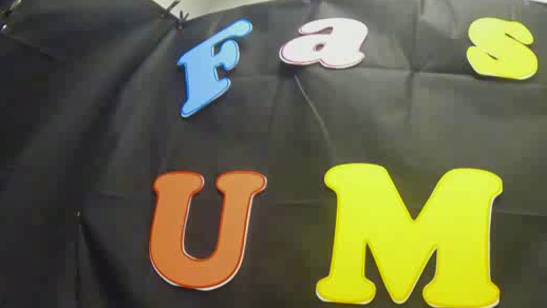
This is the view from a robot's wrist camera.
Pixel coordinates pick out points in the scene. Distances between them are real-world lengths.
Based on this photo, what's the distance between the spot at [270, 170] and the spot at [370, 257]? 12.7 in
As seen in the photo, which lies farther from the camera: the spot at [361, 26] or the spot at [324, 215]? the spot at [361, 26]
Next, the distance between the spot at [308, 149] and the spot at [361, 26]. 18.5 in
Find the depth of the spot at [151, 300]. 31.4 in
